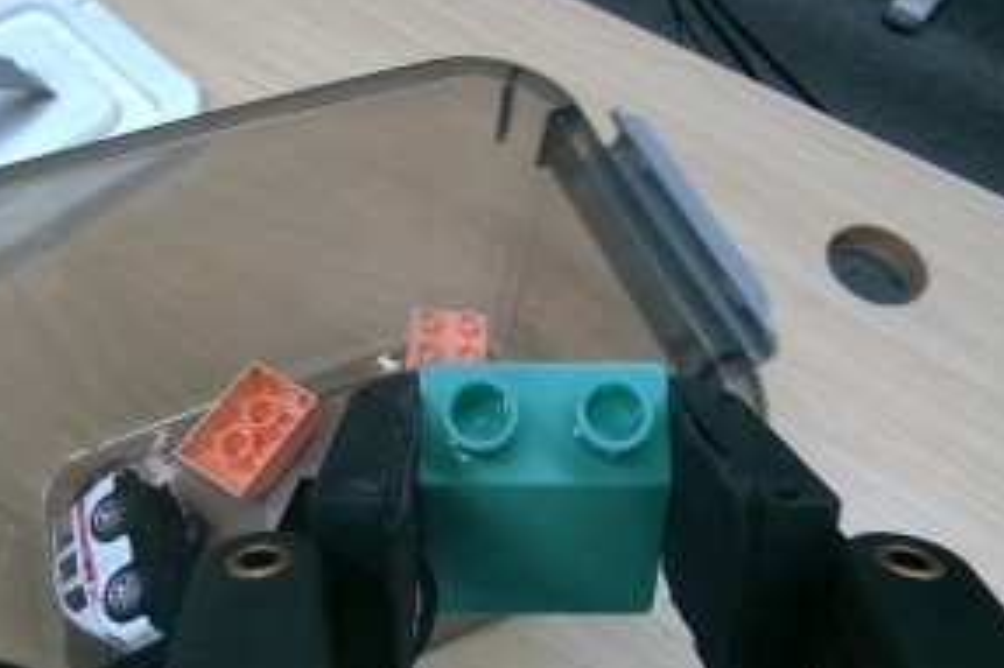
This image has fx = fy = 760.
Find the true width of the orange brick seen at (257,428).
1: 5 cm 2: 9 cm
1

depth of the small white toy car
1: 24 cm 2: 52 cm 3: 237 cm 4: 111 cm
1

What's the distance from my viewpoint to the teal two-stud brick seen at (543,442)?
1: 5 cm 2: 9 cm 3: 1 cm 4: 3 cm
2

